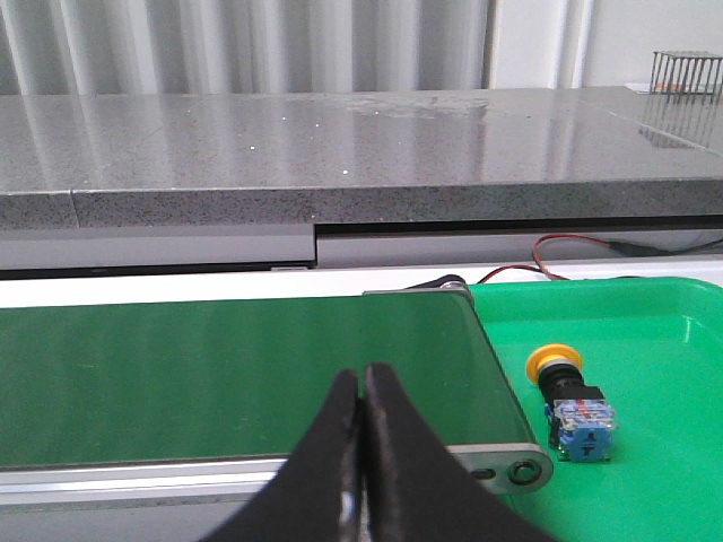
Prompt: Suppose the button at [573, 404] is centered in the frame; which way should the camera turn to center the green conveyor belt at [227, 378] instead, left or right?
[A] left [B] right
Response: [A]

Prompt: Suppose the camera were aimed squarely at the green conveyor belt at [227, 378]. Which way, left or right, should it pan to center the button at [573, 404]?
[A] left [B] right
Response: [B]

